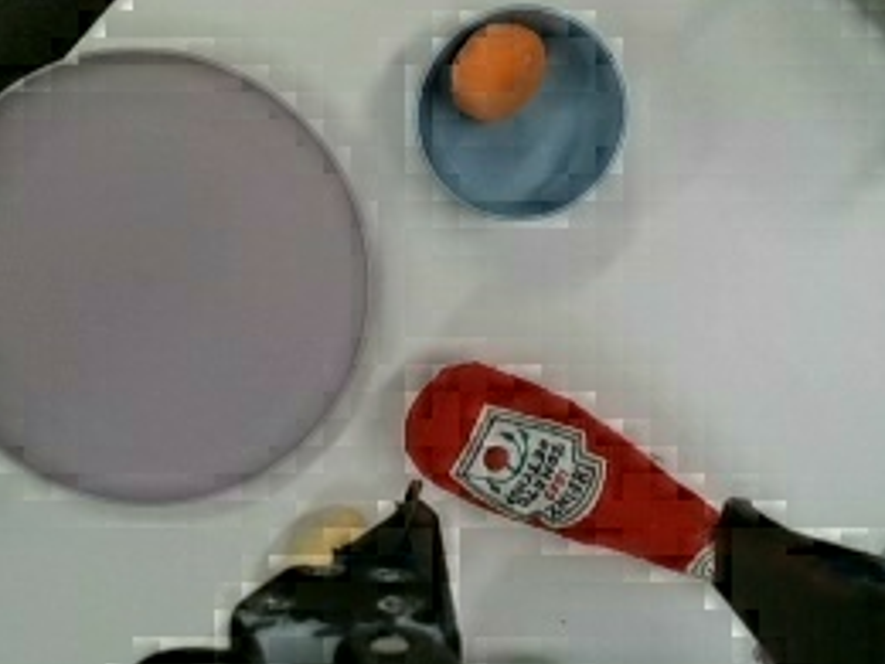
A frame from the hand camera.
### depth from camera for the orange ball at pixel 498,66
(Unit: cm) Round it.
That's 56 cm.

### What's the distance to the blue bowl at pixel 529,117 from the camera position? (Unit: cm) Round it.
Roughly 57 cm from the viewpoint.

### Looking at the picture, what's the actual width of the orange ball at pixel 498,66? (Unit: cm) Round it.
5 cm wide.

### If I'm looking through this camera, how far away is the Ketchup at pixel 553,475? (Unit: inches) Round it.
22 in.

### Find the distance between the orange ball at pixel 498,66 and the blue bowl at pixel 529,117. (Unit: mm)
I get 32 mm.

